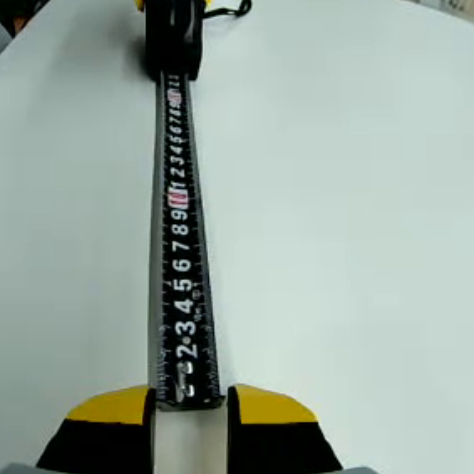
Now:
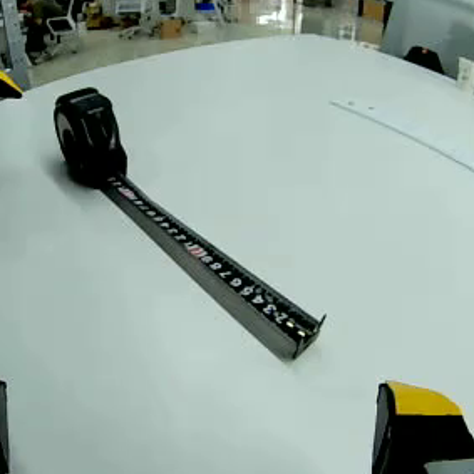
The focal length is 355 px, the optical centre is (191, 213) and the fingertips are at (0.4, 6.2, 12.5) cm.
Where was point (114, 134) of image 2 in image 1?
[193, 26]
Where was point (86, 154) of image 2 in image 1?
[155, 42]
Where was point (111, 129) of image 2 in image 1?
[189, 18]
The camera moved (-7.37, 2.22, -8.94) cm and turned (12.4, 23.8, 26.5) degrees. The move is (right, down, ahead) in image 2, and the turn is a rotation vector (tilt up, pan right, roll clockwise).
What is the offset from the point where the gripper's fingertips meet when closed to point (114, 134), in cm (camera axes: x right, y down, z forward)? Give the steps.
In image 1: (193, 26)
Lens distortion: significant, but it mostly cancels in the depth
Without the rotation = (193, 26) rotated by (-12.4, -23.8, -26.5) degrees = (-26, 150)
Shift in x = -26 - 114 = -140 px
Pixels from centre = -26 - 191 = -217 px
Depth = (focal length × move right - pixels from centre × move ahead) / shift = (355 × (-7.37) - (-217) × (-8.94)) / (-140) = (-2616.35 - 1939.98) / (-140) = -4556.33 / (-140) = 32.5 cm
Right of the camera ≈ -7.3 cm
Down from the camera ≈ -7.5 cm
From the fingertips = (right, down, depth) - fingertips = (-7.3, -7.5, 32.5) - (0.4, 6.2, 12.5) = (-7.7, -13.7, 20.0) cm
Would closing now pinch that exact spot? no
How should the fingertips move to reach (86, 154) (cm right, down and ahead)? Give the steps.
In image 1: (155, 42)
Lens distortion: significant, but it mostly cancels in the depth
Without the rotation = (155, 42) rotated by (-12.4, -23.8, -26.5) degrees = (-64, 178)
Shift in x = -64 - 86 = -150 px
Pixels from centre = -64 - 191 = -255 px
Depth = (focal length × move right - pixels from centre × move ahead) / shift = (355 × (-7.37) - (-255) × (-8.94)) / (-150) = (-2616.35 - 2279.7) / (-150) = -4896.05 / (-150) = 32.6 cm
Right of the camera ≈ -10.1 cm
Down from the camera ≈ -5.7 cm
From the fingertips = (right, down, depth) - fingertips = (-10.1, -5.7, 32.6) - (0.4, 6.2, 12.5) = (-10.5, -11.9, 20.1) cm
Would closing now pinch that exact spot? no
